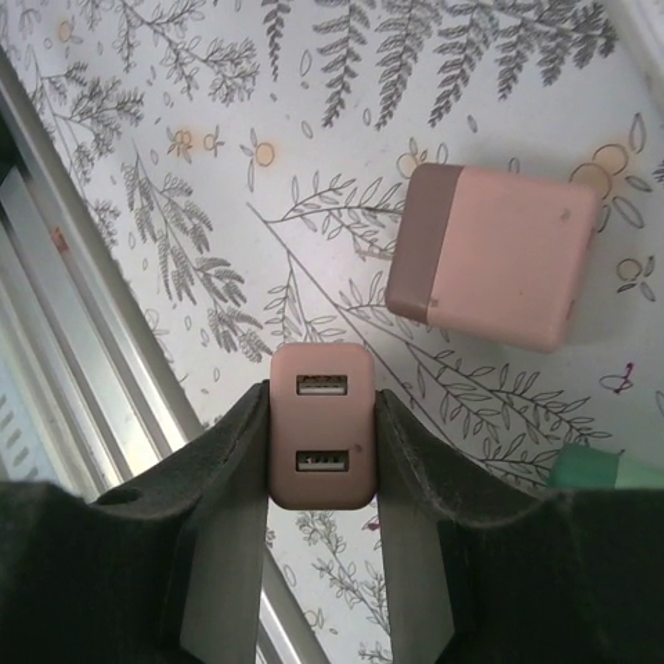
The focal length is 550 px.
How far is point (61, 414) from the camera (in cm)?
27.0
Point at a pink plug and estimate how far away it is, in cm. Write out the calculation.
Position in the image: (321, 446)
Edge pixels: (323, 343), (323, 509)
Apparent size = 509 − 343 = 166 px
True size ≈ 3.9 cm
Distance = focal length × true size / apparent size = 550 × 3.9 / 166 = 12.9 cm
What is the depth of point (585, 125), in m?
0.14
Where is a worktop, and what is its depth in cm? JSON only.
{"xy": [300, 180], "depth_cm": 18.9}
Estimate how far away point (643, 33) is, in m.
0.11
